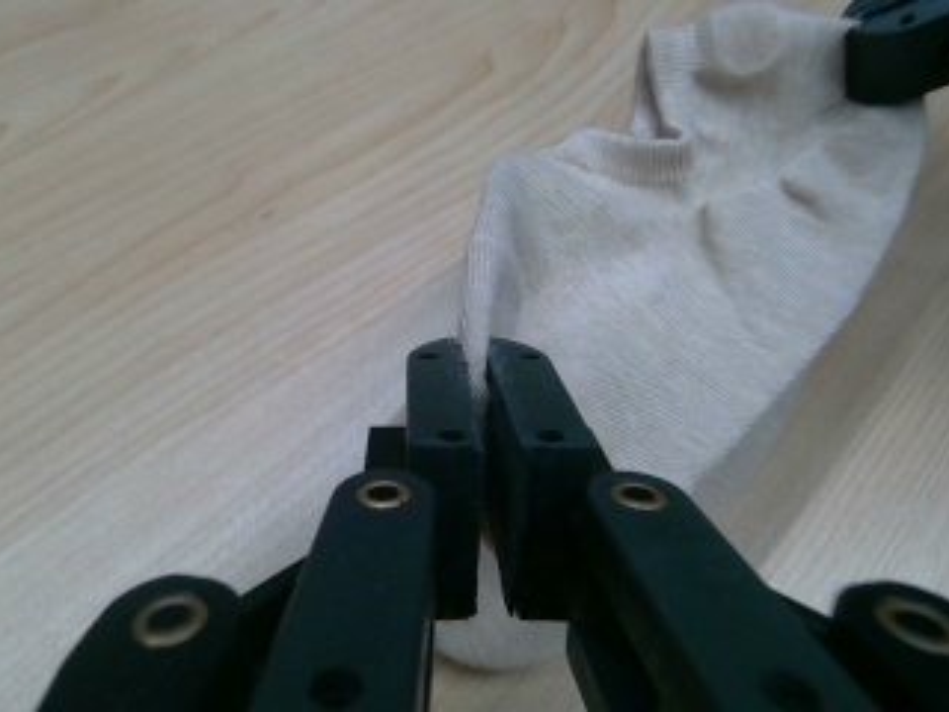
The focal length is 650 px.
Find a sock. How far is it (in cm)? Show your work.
Position in the image: (683, 238)
Endpoints: (548, 149), (849, 310)
Size in the image = √((849 − 548)² + (310 − 149)²) = 341 px
Physical size ≈ 7.3 cm
Depth = focal length × physical size ÷ size in the image = 650 × 7.3 ÷ 341 = 13.9 cm
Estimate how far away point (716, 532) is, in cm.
6.3
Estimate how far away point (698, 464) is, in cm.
10.7
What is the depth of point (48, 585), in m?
0.153
